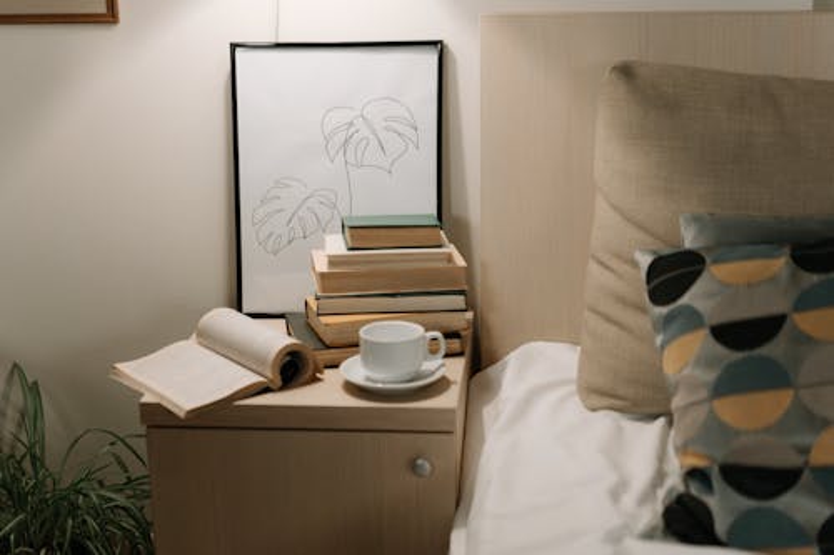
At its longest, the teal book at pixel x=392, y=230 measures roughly 0.14 m.
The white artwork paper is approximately 0.35 m in width.
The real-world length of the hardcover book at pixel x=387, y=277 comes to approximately 0.22 m.
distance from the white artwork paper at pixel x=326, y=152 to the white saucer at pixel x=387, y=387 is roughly 0.48 m
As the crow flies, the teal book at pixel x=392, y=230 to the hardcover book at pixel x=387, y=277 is 0.07 m.
